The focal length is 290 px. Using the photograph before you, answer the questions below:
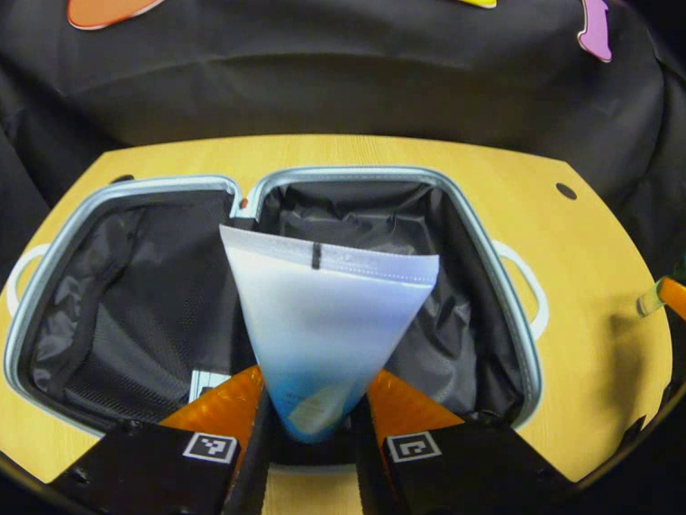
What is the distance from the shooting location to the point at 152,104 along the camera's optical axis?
1.178 ft

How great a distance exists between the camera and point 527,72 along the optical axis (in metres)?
0.344

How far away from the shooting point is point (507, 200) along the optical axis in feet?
1.330

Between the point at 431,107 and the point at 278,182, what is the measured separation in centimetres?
34.9

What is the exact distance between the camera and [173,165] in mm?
401

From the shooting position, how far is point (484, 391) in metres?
0.197

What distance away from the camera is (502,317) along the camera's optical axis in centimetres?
20.6

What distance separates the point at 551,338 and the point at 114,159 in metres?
0.799

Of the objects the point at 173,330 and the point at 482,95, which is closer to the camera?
the point at 173,330

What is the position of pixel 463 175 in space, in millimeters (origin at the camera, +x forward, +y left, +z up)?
(438, -208, 154)

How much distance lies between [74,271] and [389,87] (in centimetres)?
54.0

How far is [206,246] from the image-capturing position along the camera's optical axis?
24.3 cm

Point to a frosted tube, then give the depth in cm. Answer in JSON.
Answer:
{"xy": [324, 319], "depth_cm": 7.4}

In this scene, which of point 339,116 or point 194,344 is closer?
point 194,344

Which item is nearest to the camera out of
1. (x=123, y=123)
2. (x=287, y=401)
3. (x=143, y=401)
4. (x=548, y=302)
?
(x=287, y=401)

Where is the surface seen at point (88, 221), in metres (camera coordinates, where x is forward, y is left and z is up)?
(0.234, 0.297, 0.043)

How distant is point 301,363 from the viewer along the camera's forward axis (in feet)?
0.279

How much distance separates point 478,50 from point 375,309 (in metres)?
0.532

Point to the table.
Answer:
[590, 247]
